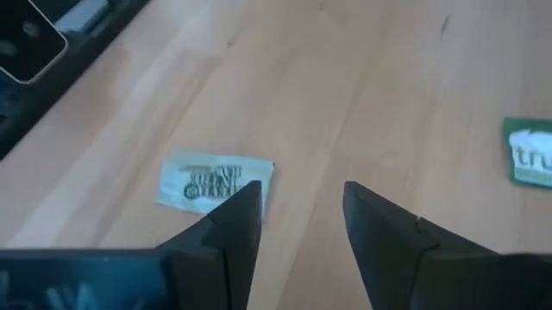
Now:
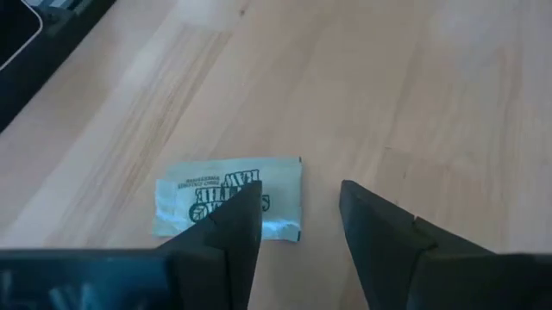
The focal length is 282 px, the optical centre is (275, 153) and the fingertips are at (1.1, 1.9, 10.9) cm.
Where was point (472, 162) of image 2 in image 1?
[396, 159]
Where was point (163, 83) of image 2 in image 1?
[165, 95]
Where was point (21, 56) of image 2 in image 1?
[49, 71]
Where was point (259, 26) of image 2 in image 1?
[243, 55]
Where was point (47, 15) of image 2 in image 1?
[69, 37]
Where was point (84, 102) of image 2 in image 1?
[98, 110]
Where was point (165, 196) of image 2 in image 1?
[167, 175]
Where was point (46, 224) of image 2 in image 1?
[57, 221]
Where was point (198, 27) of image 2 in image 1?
[194, 53]
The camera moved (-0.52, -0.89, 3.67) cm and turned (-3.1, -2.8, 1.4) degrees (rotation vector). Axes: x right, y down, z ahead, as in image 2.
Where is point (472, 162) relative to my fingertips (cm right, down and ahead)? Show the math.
In image 1: (396, 159)
Lens distortion: small
Without the rotation = (396, 159) rotated by (3.1, 2.8, -1.4) degrees = (413, 141)
Disparity in x = 413 - 472 = -59 px
Pixels from centre = 413 - 275 = 138 px
Depth = (focal length * move right - pixels from centre * move ahead) / disparity = (282 * (-0.52) - 138 * 3.67) / (-59) = (-146.64 - 506.46) / (-59) = -653.1 / (-59) = 11.1 cm
Right of the camera ~ 7.9 cm
Down from the camera ~ 0.3 cm
From the fingertips = (right, down, depth) - fingertips = (7.9, 0.3, 11.1) - (1.1, 1.9, 10.9) = (6.8, -1.6, 0.2) cm
Between the fingers? no
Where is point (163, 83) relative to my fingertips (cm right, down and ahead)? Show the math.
In image 1: (165, 95)
Lens distortion: small
Without the rotation = (165, 95) rotated by (3.1, 2.8, -1.4) degrees = (178, 83)
Disparity in x = 178 - 163 = 15 px
Pixels from centre = 178 - 275 = -97 px
Depth = (focal length * move right - pixels from centre * move ahead) / disparity = (282 * (-0.52) - (-97) * 3.67) / 15 = (-146.64 - (-355.99)) / 15 = 209.35 / 15 = 14.0 cm
Right of the camera = (x - centre x) * depth / focal length = (163 - 275) * 14.0 / 282 = -5.6 cm
Down from the camera = (y - centre y) * depth / focal length = (83 - 153) * 14.0 / 282 = -3.5 cm
From the fingertips = (right, down, depth) - fingertips = (-5.6, -3.5, 14.0) - (1.1, 1.9, 10.9) = (-6.7, -5.4, 3.1) cm
Between the fingers? no
